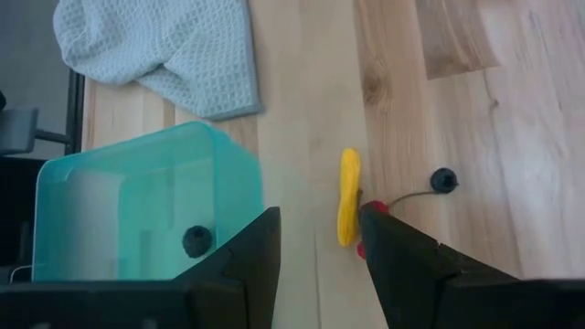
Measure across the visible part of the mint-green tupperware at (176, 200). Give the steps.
True size ≈ 18.9 cm
Endpoints: (36, 203), (261, 199)
Size in pixels = √((261 − 36)² + (203 − 199)²) = 225 px
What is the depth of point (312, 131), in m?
0.226
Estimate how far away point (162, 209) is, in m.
0.277
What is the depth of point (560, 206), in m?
0.162
